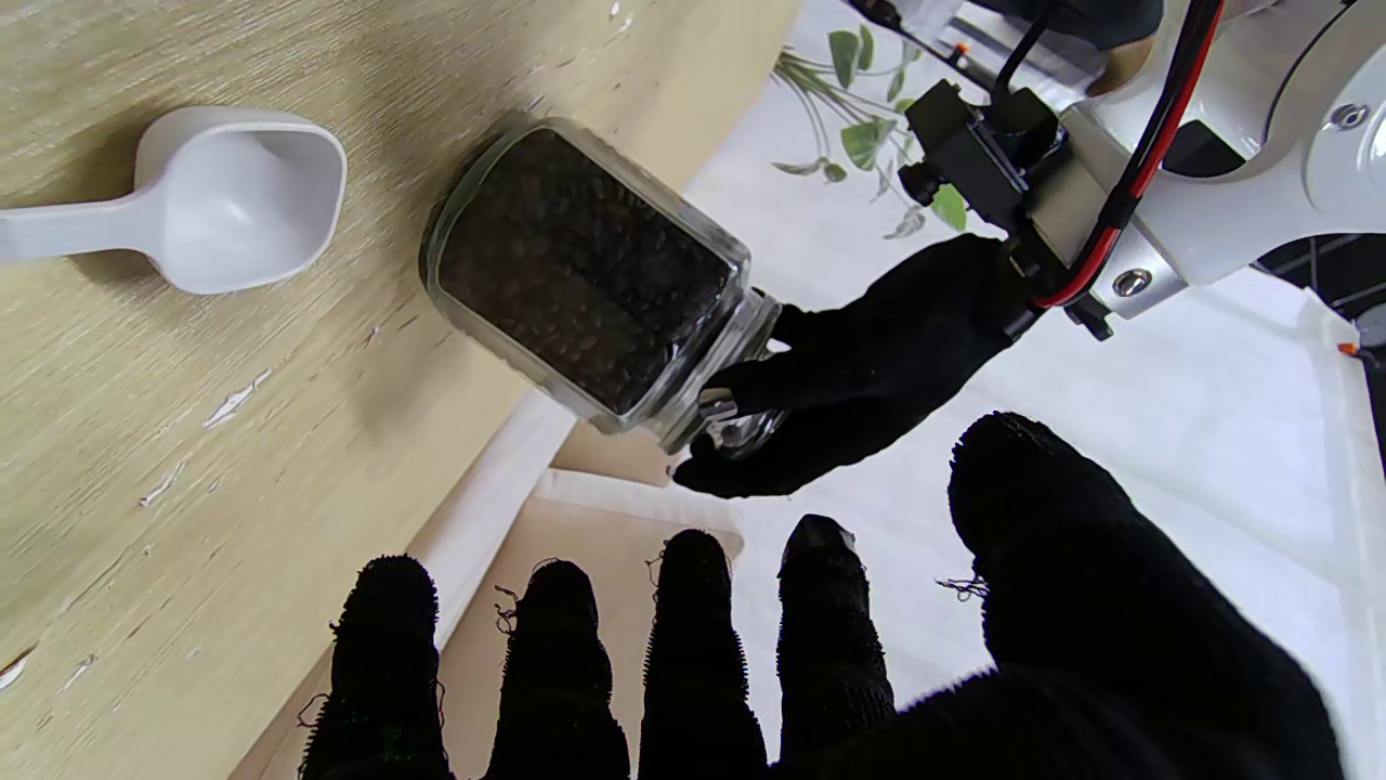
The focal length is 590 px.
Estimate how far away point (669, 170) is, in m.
0.641
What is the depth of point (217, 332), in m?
0.180
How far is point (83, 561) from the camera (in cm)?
18.2
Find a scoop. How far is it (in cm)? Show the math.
Location: (218, 199)
Edge pixels: (173, 111), (173, 285)
Size in the image = 285 − 111 = 174 px
Actual size ≈ 3.7 cm
Distance = focal length × actual size ÷ size in the image = 590 × 3.7 ÷ 174 = 12.5 cm
